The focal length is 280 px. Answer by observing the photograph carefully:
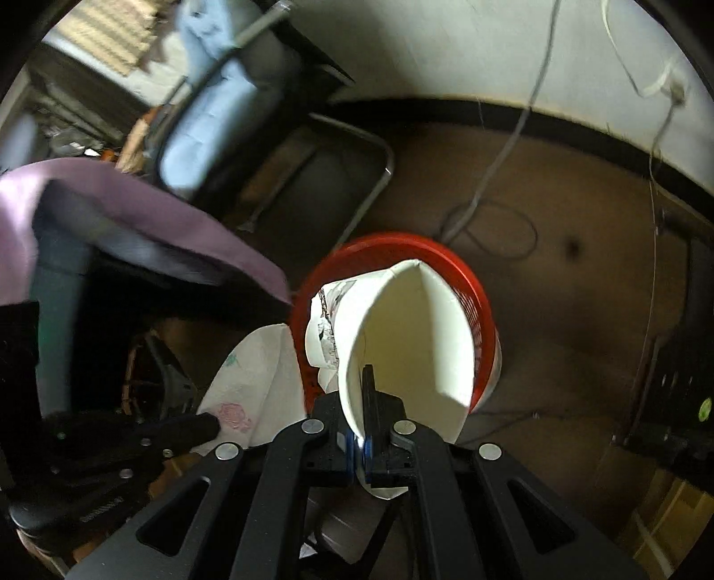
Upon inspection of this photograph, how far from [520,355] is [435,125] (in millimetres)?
783

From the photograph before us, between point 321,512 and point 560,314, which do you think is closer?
point 560,314

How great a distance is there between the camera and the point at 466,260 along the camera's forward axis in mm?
655

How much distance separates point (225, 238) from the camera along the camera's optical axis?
0.208m

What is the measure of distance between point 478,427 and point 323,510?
56.2 centimetres

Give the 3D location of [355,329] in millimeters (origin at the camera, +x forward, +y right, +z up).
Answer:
(83, -1, -8)

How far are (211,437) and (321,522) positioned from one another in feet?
2.782

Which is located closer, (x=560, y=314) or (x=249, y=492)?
(x=249, y=492)

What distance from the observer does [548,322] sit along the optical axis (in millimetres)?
534

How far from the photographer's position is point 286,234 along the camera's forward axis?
0.955 meters

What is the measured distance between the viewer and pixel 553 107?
0.459 m

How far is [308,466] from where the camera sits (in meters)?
0.069

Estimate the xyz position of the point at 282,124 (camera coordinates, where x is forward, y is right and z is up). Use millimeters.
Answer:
(448, -151, 358)

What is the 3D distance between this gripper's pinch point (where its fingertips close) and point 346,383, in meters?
0.051

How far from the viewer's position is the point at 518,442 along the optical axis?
504 mm

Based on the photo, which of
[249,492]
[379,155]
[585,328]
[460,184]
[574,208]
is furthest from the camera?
[379,155]

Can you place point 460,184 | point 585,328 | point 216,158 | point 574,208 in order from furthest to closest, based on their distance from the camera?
point 460,184 > point 574,208 > point 585,328 > point 216,158

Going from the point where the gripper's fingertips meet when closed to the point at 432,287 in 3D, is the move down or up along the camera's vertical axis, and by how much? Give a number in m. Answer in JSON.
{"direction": "up", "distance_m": 0.043}

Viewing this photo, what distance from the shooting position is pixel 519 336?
0.561 meters

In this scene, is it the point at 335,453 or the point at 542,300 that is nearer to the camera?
the point at 335,453

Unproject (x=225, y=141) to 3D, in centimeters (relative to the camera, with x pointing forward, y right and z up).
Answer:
(39.4, -24.2, 29.6)

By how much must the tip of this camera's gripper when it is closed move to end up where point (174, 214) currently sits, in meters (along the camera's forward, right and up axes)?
(0.029, -0.133, 0.101)

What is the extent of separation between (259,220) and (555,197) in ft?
3.498

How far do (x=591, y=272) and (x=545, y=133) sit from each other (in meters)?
0.442

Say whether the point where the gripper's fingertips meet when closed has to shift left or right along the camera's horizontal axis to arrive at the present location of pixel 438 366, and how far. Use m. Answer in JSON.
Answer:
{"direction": "right", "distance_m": 0.036}

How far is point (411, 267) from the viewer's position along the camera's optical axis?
0.318ft

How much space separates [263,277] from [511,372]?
1.857 feet
